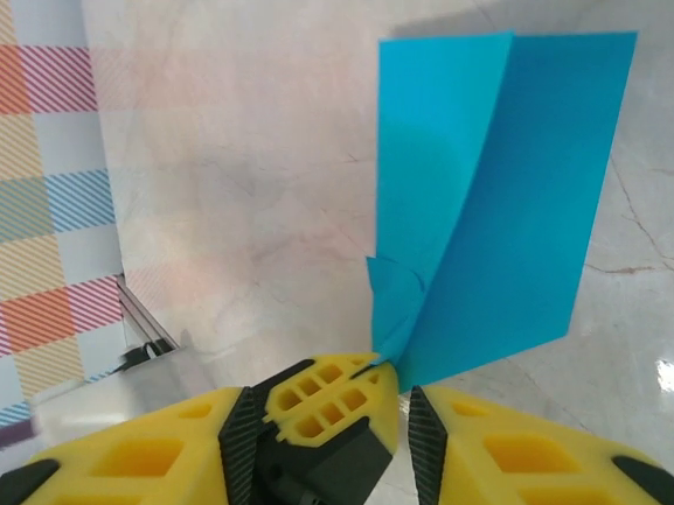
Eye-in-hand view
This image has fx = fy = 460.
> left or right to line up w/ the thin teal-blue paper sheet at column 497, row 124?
Right
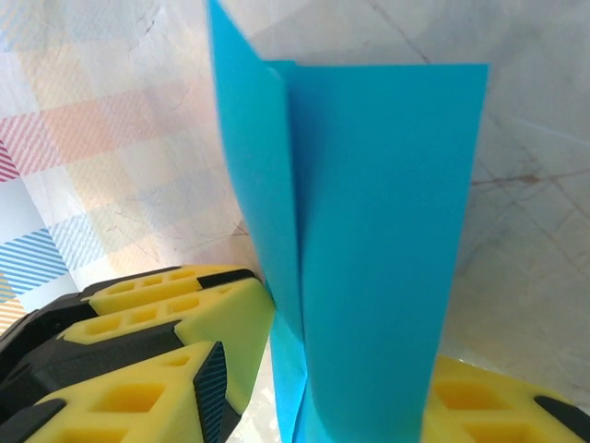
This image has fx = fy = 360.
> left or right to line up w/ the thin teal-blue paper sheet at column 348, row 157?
Right
